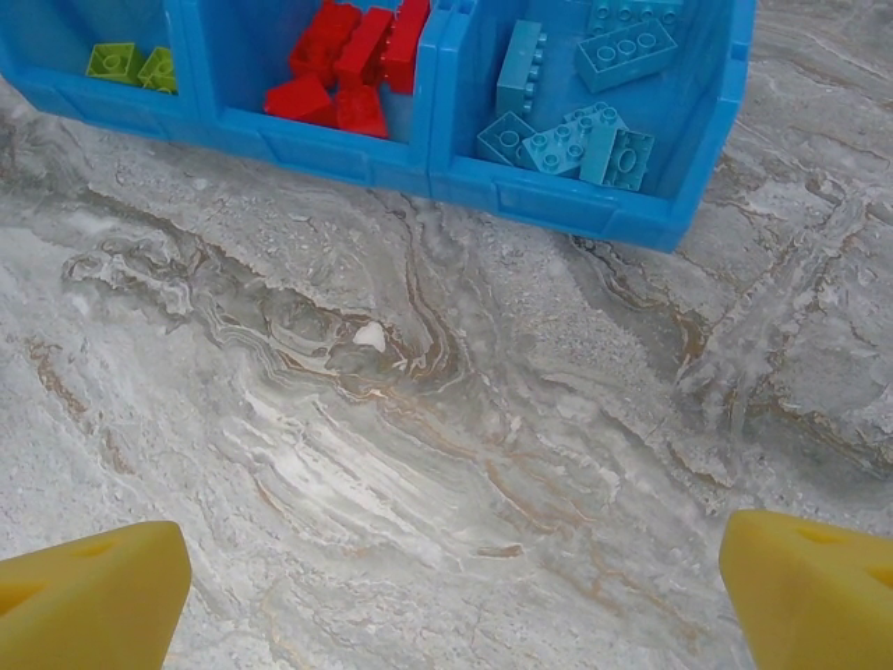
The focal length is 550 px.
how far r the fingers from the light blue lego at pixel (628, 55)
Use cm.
roughly 39.6 centimeters
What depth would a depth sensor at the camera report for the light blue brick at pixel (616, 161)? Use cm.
roughly 30.5 centimeters
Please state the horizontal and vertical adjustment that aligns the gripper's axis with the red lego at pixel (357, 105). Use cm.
6.3 centimeters to the left and 5.6 centimeters up
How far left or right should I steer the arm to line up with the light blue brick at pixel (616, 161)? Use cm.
9.4 centimeters to the right
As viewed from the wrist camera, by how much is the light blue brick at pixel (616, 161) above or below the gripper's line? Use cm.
3.0 centimeters up
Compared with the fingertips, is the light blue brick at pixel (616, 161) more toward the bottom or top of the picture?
top
